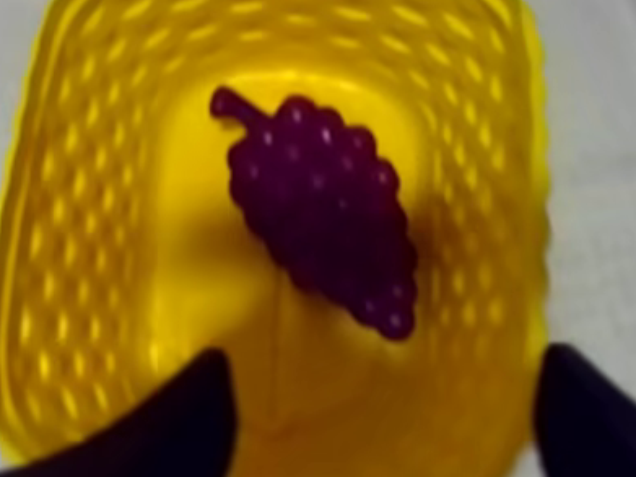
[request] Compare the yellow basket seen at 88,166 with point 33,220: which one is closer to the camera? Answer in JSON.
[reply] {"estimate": "point 33,220"}
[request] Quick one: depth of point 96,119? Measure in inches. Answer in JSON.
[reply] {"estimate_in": 9.7}
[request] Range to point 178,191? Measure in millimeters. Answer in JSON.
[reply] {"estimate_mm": 289}
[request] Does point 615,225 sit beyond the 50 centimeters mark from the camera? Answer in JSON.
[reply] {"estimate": false}
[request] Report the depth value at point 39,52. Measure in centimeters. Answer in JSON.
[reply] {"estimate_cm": 20.9}
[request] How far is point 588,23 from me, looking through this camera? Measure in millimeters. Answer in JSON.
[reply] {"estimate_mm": 303}
